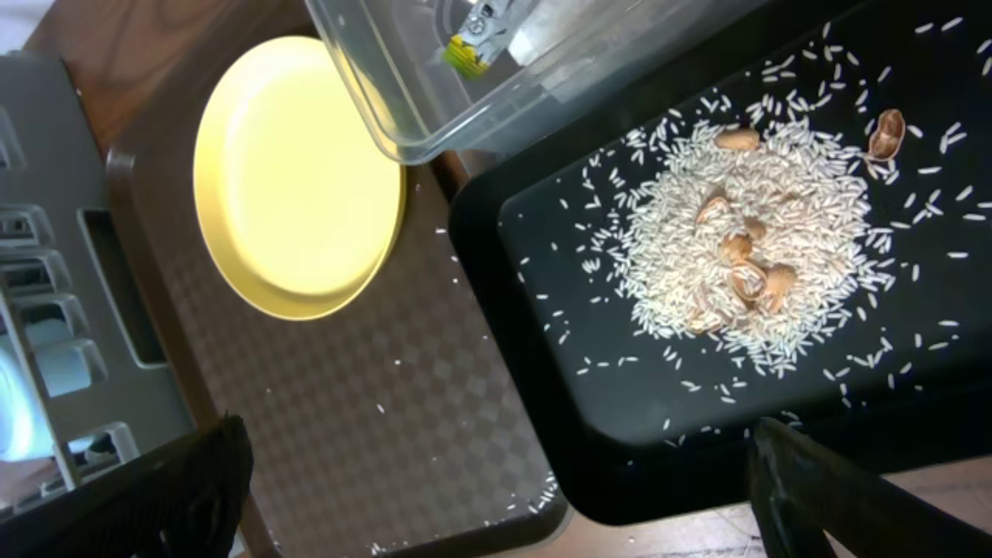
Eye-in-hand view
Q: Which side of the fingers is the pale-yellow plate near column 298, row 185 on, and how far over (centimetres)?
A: Roughly 13.7 centimetres to the left.
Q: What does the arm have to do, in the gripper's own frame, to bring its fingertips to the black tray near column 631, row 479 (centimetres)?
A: It's 7.5 centimetres to the right, 14.0 centimetres down and 12.9 centimetres forward.
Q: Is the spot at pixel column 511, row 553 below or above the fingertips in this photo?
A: In the photo, the spot at pixel column 511, row 553 is below the fingertips.
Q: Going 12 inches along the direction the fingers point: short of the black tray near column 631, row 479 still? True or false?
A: false
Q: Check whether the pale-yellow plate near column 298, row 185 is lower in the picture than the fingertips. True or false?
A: False.
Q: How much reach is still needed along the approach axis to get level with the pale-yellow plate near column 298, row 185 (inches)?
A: 10.7 inches more.
